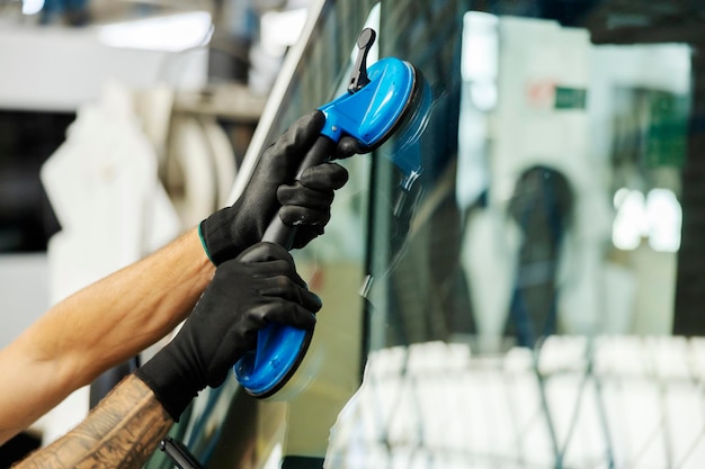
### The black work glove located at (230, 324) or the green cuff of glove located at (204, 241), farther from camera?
green cuff of glove

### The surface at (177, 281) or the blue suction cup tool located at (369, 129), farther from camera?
surface at (177, 281)

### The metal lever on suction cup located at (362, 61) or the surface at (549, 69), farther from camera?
surface at (549, 69)

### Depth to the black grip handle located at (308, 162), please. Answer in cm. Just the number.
118

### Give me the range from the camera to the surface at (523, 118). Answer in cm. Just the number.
135

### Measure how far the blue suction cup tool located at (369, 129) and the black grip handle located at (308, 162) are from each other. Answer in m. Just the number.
0.08

